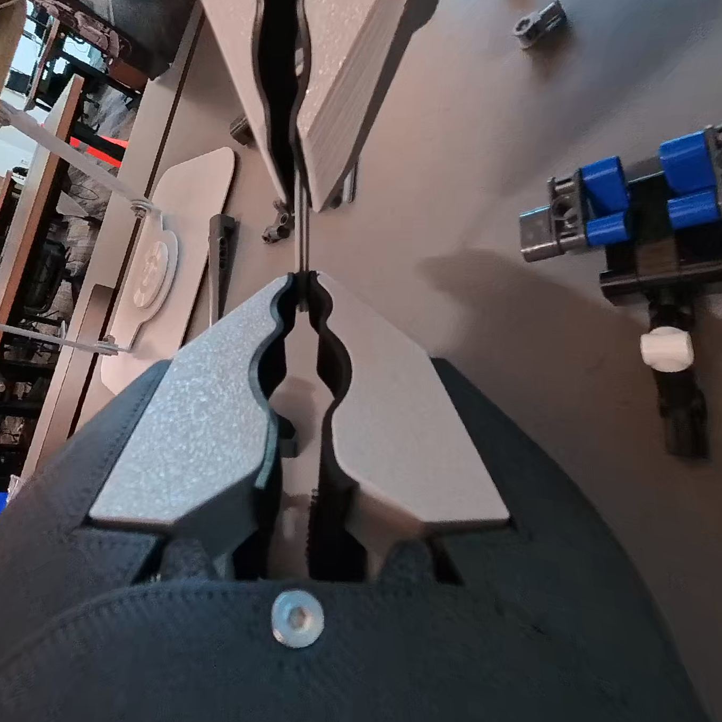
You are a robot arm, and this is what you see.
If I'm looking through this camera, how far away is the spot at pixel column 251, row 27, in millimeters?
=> approx. 91 mm
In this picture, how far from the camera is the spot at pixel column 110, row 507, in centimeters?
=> approx. 6.2 cm
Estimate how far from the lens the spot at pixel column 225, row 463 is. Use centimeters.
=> approx. 7.1 cm
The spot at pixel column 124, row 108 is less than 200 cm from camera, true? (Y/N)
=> N
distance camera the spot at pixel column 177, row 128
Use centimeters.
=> approx. 41.8 cm
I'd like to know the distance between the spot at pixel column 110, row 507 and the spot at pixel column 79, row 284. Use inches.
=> approx. 143.7 in
